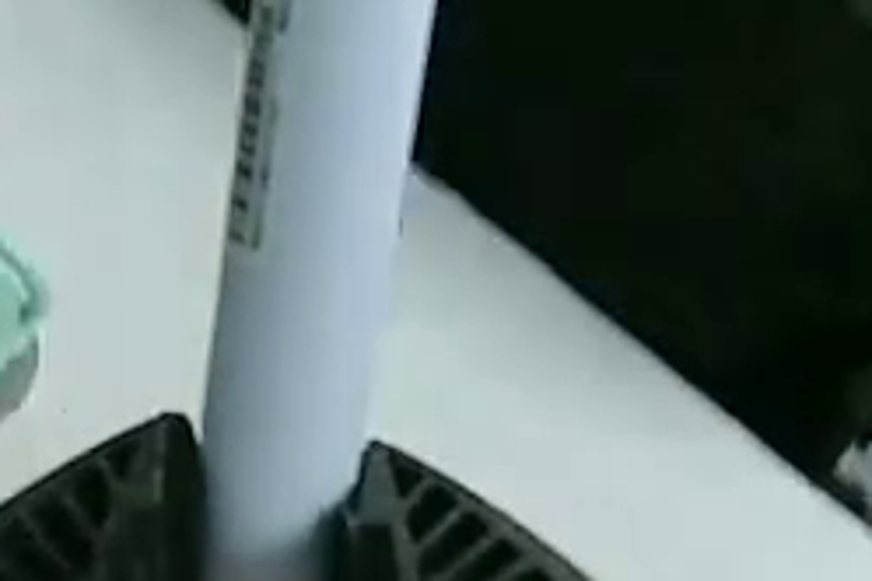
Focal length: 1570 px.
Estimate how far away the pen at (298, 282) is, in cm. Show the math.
True size: about 1.3 cm
Endpoints: (222, 270), (385, 296)
Apparent size = sqrt((385 - 222)^2 + (296 - 270)^2) = 165 px
Depth = focal length * true size / apparent size = 1570 * 1.3 / 165 = 12.4 cm
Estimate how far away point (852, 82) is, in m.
0.584
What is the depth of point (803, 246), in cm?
66.9
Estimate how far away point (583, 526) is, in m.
0.507
